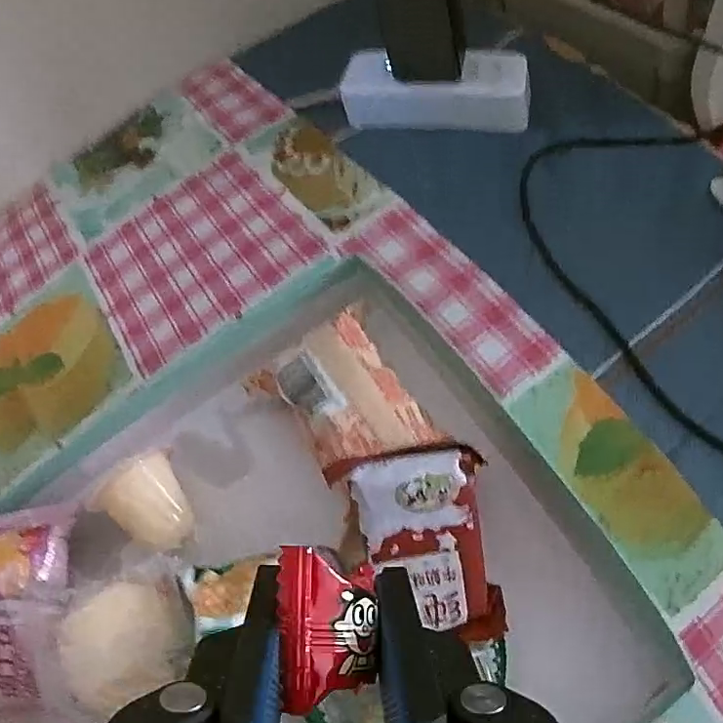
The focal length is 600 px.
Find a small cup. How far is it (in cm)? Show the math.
Position in the image: (142, 497)
Edge pixels: (115, 469), (192, 530)
Span in the image = sqrt((192 - 115)**2 + (530 - 469)**2) = 98 px
Real span ~ 4.1 cm
Distance from the camera = focal length * real span / span in the image = 600 * 4.1 / 98 = 25.1 cm
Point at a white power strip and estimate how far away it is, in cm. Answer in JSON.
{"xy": [489, 96], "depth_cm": 29.8}
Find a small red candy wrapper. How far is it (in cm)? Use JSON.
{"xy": [326, 612], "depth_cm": 9.9}
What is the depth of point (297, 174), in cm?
34.0
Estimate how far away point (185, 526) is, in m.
0.248
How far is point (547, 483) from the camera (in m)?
0.221
